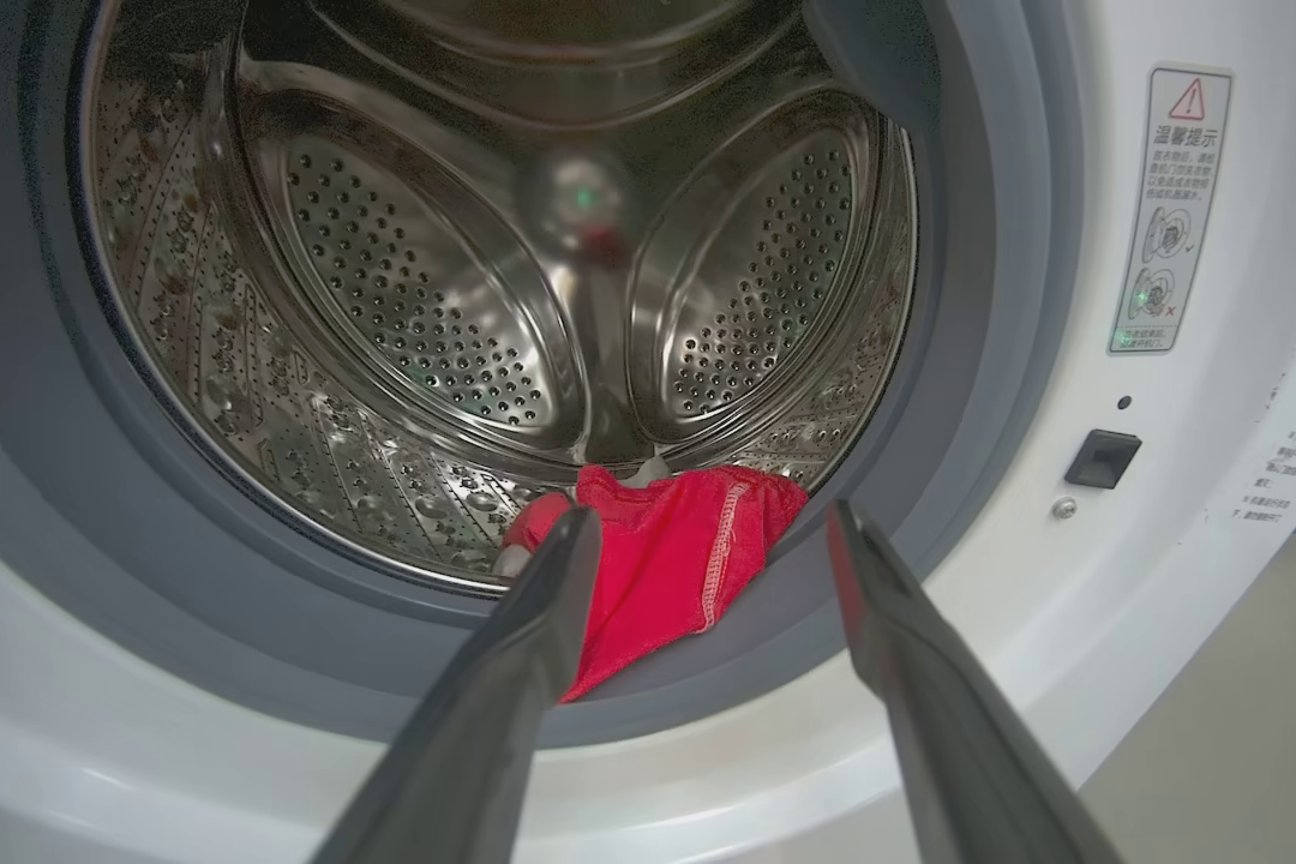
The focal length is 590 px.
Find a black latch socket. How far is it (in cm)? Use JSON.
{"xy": [1103, 460], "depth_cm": 20.3}
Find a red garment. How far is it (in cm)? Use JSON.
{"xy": [667, 565], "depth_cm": 24.3}
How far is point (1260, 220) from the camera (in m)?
0.162
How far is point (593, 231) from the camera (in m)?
0.474
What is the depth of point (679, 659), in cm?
23.3
